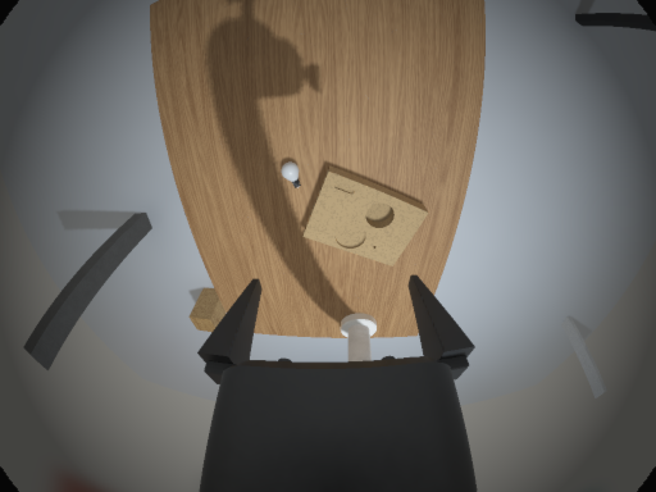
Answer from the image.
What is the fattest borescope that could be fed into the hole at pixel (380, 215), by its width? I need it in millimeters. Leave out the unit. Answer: 46
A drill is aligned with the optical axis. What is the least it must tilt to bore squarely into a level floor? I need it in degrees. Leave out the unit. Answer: 37
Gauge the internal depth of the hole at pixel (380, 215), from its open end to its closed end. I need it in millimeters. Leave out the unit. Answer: 19
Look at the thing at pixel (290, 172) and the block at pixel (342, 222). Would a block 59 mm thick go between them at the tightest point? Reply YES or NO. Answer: NO
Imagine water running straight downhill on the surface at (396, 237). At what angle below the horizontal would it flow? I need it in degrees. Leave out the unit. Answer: 0
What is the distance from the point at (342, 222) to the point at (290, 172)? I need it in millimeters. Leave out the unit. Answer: 114
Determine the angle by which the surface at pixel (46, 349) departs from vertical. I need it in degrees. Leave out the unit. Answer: 0
